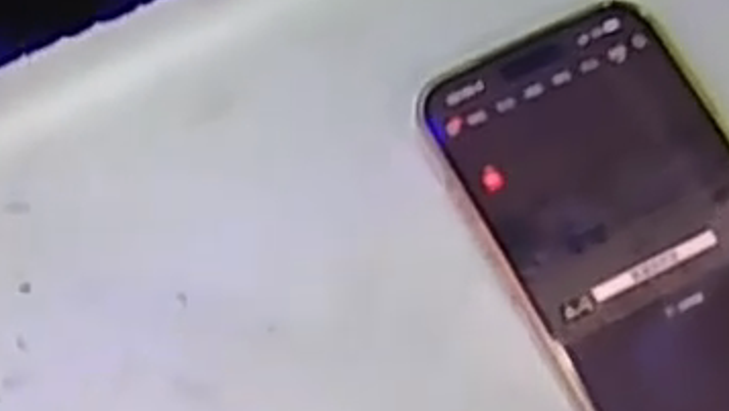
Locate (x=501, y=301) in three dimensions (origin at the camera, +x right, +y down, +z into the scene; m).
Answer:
(0.037, 0.026, 0.363)

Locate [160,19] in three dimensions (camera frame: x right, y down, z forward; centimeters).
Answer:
(-6.4, -5.8, 42.5)

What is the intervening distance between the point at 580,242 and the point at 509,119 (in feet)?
0.140

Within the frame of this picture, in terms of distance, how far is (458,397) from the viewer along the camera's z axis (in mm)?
354

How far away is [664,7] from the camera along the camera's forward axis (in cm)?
40.8

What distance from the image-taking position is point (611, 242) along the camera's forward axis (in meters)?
0.371

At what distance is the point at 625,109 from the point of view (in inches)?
15.33

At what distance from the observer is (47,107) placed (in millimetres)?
412

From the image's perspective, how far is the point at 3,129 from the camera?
1.339ft

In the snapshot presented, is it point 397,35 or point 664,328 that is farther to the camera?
point 397,35

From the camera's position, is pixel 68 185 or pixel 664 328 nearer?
pixel 664 328

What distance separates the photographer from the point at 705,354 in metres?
0.359

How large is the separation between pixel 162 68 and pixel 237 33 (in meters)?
0.026

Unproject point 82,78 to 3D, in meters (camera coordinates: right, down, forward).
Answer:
(-0.086, -0.039, 0.416)

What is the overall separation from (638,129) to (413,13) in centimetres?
7.8

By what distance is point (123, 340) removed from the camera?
37.8 cm

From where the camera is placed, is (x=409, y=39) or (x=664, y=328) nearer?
(x=664, y=328)

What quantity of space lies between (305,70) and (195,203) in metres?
0.054

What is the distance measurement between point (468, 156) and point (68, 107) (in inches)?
4.90

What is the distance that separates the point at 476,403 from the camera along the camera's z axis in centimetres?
35.2
